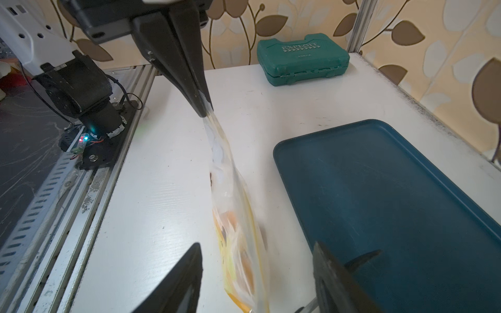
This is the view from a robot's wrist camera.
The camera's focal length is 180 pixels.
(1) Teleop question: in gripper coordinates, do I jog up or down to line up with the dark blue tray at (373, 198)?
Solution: The gripper should go down.
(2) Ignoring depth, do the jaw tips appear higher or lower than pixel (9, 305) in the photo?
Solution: In the photo, the jaw tips appear higher than pixel (9, 305).
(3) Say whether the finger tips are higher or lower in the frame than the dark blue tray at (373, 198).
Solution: In the frame, the finger tips appear lower than the dark blue tray at (373, 198).
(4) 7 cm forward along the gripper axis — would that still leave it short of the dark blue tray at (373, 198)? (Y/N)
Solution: Y.
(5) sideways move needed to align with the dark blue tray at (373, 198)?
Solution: Probably 19.0 cm right.
